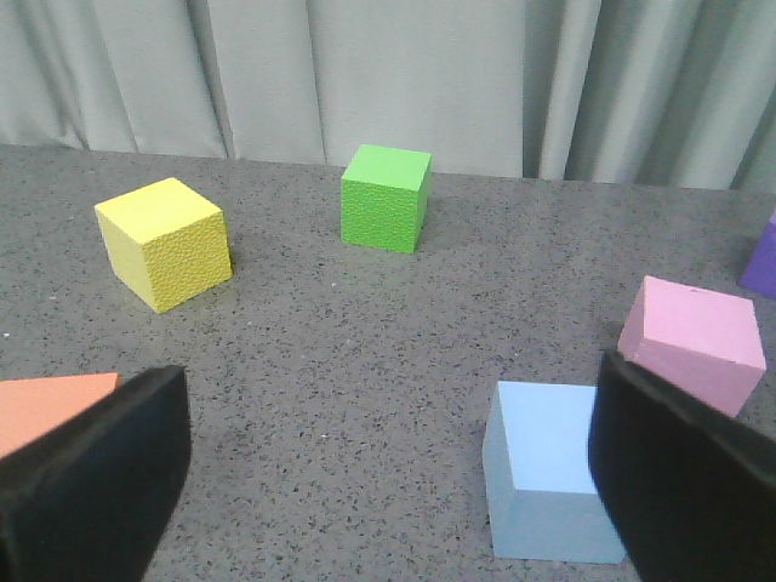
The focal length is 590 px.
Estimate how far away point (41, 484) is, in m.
0.06
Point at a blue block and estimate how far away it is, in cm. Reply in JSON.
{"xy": [546, 479], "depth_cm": 25.9}
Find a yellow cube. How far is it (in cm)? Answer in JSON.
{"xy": [164, 240], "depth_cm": 38.7}
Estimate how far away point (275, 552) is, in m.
0.29
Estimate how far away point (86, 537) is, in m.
0.07
